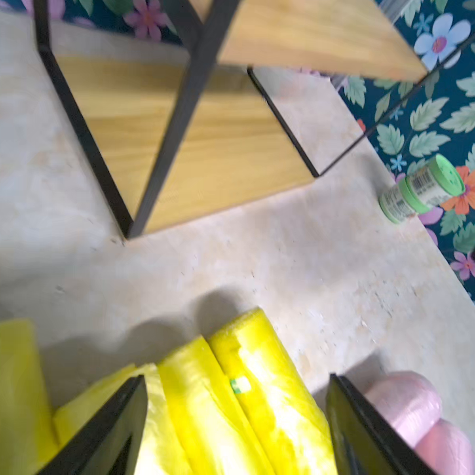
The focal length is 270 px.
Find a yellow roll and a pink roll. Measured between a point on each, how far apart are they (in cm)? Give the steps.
Yellow roll: at (287, 419), depth ~ 17.2 cm
Pink roll: at (403, 396), depth ~ 24.9 cm
Offset across the image ~ 12.6 cm
Depth offset = 24.9 - 17.2 = 7.7 cm
Straight-line distance = sqrt(offset across the image**2 + depth offset**2) = sqrt(12.6**2 + 7.7**2) = 14.8 cm
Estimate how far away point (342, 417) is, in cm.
8.4
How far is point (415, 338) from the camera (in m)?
0.37
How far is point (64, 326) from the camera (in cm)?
18.6
